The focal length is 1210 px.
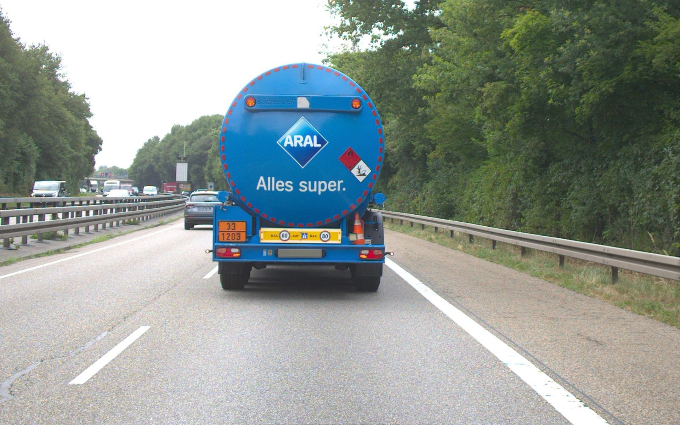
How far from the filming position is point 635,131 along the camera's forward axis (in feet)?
101

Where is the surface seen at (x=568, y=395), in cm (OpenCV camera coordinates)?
(176, 142, 924)

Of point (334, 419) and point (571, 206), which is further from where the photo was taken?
point (571, 206)

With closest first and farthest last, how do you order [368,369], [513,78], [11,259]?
[368,369], [11,259], [513,78]

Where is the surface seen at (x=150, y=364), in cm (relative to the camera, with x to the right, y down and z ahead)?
(-166, 137, 1072)

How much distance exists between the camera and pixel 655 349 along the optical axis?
1214cm

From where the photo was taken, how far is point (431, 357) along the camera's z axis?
37.2 feet

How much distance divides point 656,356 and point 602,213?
70.3 feet

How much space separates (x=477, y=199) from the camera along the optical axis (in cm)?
5077

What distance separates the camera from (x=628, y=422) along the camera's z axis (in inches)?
320

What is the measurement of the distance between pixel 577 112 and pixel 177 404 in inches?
963

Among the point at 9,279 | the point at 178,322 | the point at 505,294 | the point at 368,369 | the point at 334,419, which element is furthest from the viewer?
the point at 9,279

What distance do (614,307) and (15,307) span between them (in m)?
8.36

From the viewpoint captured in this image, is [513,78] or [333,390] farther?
[513,78]

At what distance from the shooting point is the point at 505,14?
3365 centimetres

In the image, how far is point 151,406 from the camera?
334 inches

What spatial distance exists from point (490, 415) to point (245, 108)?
917 cm

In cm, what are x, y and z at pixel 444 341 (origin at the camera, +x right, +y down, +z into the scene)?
(112, 139, 1280)

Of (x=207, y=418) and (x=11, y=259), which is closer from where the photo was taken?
(x=207, y=418)

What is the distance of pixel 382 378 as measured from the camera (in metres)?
10.1

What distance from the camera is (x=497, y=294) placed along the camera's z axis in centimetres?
1963

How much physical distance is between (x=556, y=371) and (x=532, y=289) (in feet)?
32.9

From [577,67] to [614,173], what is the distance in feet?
14.4
